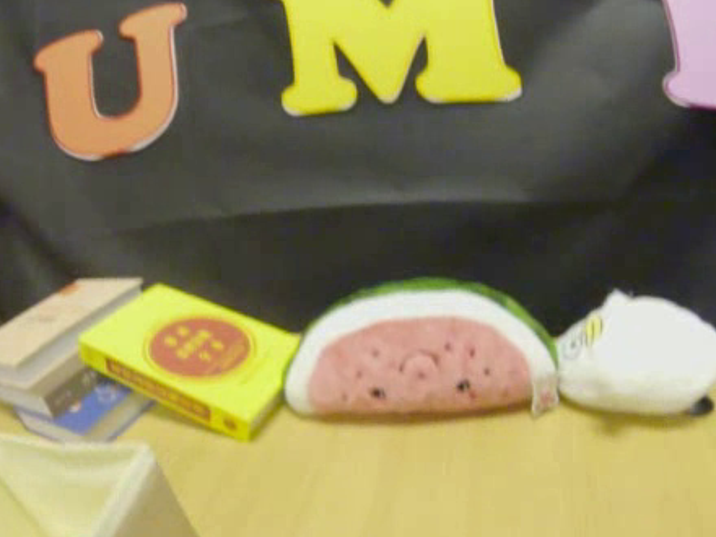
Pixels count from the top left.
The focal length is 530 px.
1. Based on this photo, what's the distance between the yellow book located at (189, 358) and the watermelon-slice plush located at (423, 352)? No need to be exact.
276 millimeters.
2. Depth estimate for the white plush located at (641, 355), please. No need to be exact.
465 millimeters.
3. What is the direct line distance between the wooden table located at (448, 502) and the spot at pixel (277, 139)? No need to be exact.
665 millimeters.
